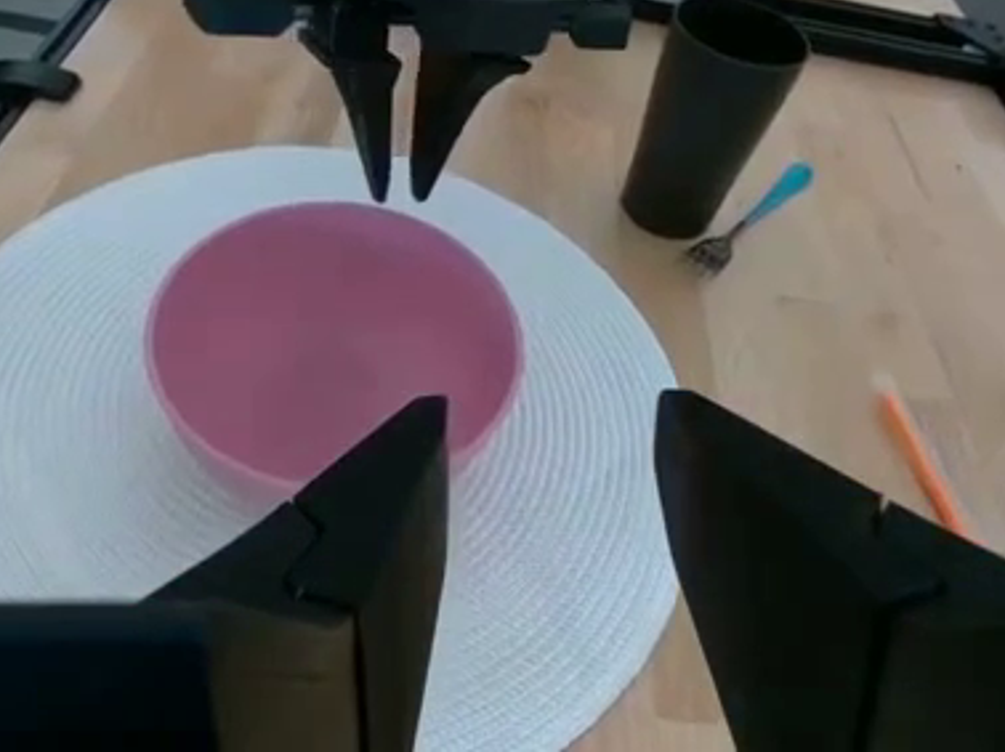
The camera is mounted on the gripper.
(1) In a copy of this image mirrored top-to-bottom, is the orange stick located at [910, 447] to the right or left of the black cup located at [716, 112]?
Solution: Right.
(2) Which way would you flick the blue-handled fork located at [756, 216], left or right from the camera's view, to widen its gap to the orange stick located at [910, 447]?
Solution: Left.
